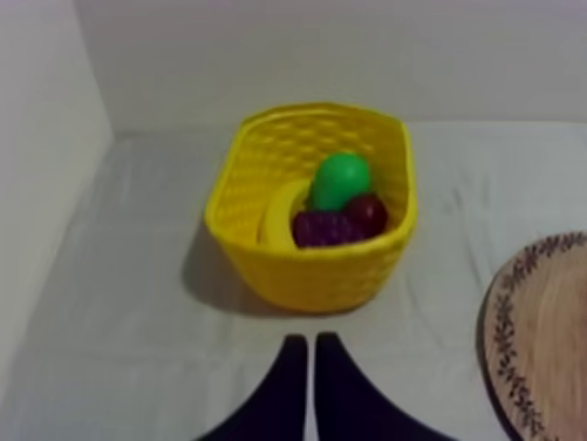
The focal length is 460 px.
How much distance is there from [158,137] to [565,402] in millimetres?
657

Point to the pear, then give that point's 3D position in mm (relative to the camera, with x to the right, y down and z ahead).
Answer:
(340, 181), at (51, -43, 493)

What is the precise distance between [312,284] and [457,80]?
0.426 meters

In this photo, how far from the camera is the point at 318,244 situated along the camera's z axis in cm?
44.8

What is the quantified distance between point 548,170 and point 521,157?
0.144ft

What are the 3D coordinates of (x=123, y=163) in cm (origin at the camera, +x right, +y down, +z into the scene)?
(-25.8, -8.7, 65.3)

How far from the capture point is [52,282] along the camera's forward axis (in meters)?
0.495

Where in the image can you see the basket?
(311,283)

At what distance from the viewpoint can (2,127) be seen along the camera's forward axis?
0.427 metres

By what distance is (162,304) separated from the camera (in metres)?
0.464

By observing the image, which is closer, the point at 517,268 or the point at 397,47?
the point at 517,268

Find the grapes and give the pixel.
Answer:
[326,229]

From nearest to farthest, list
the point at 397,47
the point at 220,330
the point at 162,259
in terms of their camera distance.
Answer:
1. the point at 220,330
2. the point at 162,259
3. the point at 397,47

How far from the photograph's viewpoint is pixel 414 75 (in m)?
0.630

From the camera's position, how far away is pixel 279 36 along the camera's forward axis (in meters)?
0.603

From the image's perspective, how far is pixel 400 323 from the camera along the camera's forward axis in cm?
42.2

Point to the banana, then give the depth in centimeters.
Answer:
(281, 216), 51.1 centimeters

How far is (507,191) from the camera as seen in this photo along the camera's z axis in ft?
1.748

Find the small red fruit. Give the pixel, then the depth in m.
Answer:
[366, 211], 0.472 m

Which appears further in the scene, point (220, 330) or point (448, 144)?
point (448, 144)

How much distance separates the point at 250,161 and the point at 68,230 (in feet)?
0.892

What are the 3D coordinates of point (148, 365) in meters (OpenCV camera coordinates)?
(-0.142, 0.141, 0.411)
